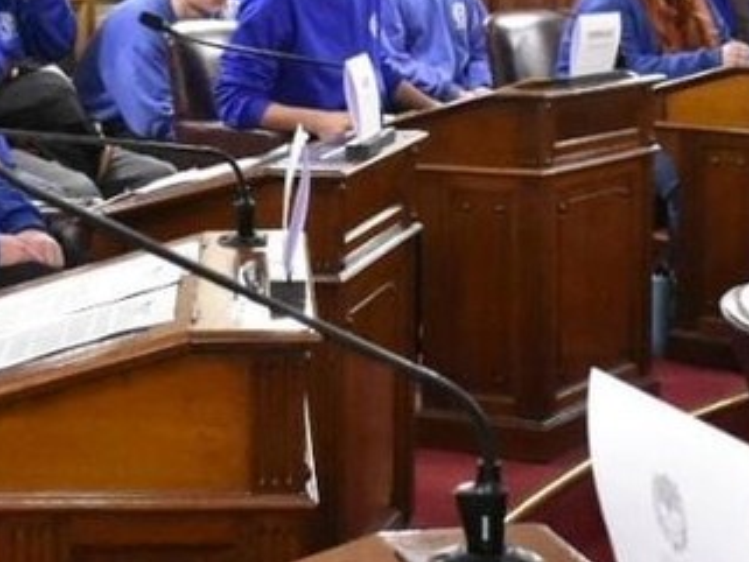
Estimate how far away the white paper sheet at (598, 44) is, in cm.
519.1
